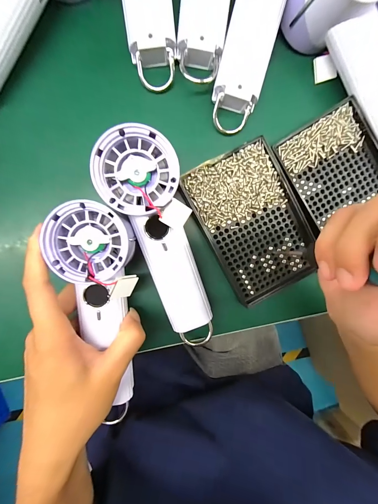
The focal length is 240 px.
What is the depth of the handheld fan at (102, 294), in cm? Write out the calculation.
Opposite edges: (51, 211), (125, 415)
Real span ≈ 18.4 cm
Span in the image = √((125 − 51)² + (415 − 211)²) = 217 px
Distance = focal length × real span ÷ span in the image = 240 × 18.4 ÷ 217 = 20.4 cm
